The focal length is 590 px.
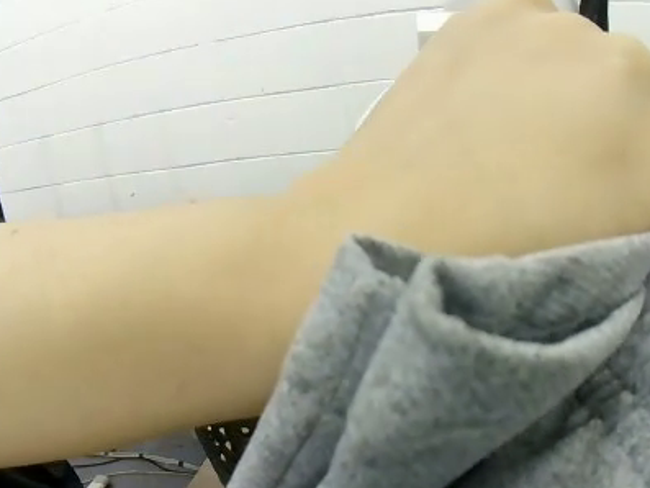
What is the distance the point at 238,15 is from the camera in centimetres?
172.0

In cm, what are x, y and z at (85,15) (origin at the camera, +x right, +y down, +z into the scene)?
(-81.2, -79.6, 181.4)

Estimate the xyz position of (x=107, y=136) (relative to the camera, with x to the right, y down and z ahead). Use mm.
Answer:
(-755, -385, 1948)

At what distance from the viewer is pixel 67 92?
1923 millimetres

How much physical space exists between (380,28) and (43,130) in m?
1.263

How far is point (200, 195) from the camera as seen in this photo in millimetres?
1925

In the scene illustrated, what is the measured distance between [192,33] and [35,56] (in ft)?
2.110

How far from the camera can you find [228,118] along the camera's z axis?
5.968 feet

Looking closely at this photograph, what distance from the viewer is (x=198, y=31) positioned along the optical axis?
1759 mm

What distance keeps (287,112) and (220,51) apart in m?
0.291

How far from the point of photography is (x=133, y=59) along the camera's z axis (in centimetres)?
183.3

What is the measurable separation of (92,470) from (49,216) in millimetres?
982

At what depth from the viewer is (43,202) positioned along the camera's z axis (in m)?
2.112

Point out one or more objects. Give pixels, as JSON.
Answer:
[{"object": "grey cloth", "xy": [555, 467]}]

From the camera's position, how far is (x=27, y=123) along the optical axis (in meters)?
2.004
